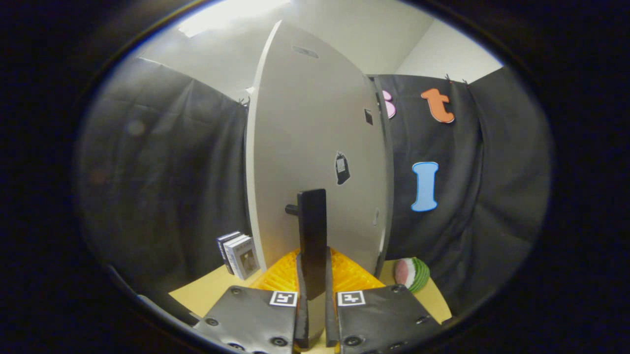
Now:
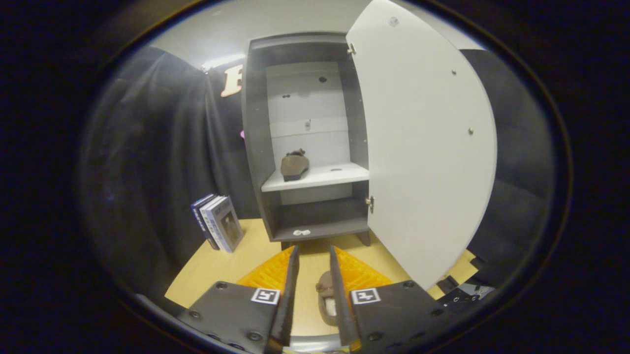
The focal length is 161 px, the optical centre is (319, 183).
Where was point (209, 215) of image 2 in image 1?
[230, 250]
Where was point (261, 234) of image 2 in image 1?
hidden
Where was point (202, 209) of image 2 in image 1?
[225, 244]
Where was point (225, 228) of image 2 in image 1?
[243, 262]
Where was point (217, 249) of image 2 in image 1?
[232, 274]
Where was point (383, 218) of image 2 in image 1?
hidden
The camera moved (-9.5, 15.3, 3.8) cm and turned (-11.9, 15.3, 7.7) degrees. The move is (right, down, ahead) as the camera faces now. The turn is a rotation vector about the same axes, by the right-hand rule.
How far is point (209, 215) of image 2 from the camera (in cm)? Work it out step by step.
Same point in image 1: (230, 250)
Lens distortion: too large to triangulate
Estimated depth ≈ 49.5 cm
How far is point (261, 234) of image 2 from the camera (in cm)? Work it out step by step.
Same point in image 1: hidden, so can't triangulate
Estimated depth ≈ 70.5 cm
